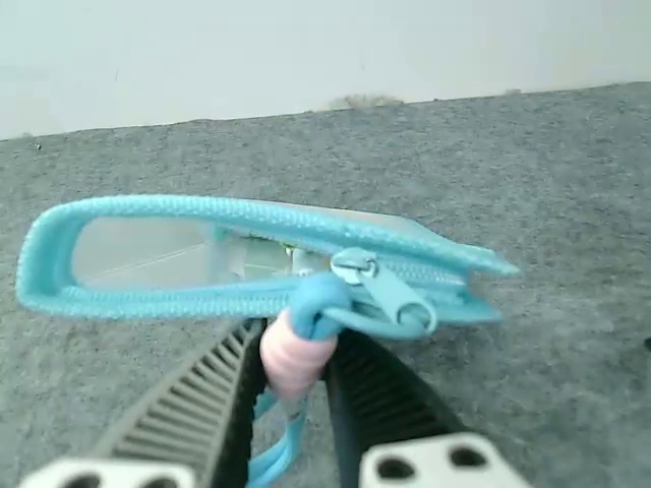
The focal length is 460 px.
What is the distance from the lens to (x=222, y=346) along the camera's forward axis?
10.8 centimetres

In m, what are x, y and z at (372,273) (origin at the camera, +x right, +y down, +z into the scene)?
(0.012, 0.007, 0.114)

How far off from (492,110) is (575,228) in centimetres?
17.8

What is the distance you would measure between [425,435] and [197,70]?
16.82 inches

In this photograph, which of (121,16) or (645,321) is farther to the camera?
(121,16)

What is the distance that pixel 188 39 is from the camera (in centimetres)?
41.6

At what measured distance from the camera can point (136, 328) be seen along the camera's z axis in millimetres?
273

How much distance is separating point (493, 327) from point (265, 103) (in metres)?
0.317

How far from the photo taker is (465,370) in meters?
0.237

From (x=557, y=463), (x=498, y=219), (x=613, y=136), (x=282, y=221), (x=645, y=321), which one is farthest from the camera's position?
(x=613, y=136)

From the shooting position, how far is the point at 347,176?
37.8 centimetres

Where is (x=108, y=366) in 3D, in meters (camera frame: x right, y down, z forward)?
(-0.118, 0.067, 0.254)

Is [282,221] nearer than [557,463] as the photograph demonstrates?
Yes

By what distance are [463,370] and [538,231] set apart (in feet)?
0.423

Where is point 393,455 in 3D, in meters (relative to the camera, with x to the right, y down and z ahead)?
(0.011, 0.034, 0.074)

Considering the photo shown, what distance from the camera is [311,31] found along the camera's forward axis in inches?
16.52

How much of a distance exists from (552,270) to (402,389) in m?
0.226

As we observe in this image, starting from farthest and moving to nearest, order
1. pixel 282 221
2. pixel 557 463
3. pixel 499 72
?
pixel 499 72 > pixel 557 463 > pixel 282 221

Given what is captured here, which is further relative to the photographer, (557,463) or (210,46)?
(210,46)

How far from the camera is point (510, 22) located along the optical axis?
0.424 metres

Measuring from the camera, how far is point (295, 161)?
401 millimetres

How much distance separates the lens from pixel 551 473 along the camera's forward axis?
19.7cm

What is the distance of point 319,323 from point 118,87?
42.4 cm
